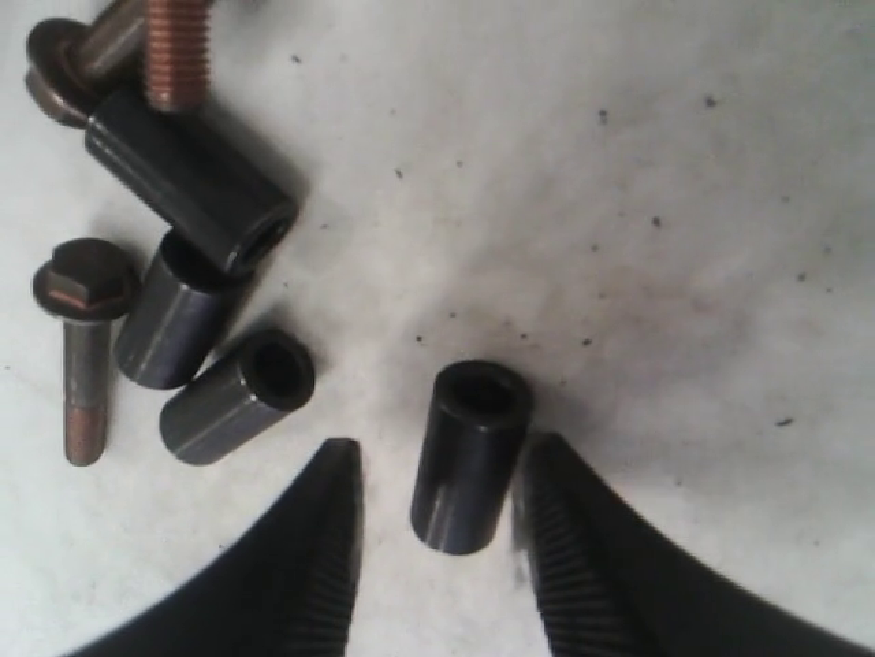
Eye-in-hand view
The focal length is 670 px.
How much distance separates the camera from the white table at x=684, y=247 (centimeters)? Approximately 10.1cm.
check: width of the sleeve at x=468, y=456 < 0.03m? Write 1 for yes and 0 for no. 1
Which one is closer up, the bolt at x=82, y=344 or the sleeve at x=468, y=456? Closer: the sleeve
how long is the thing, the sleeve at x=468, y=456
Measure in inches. 1.5in end to end.
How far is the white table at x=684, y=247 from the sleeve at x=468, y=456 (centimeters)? ~4.9cm
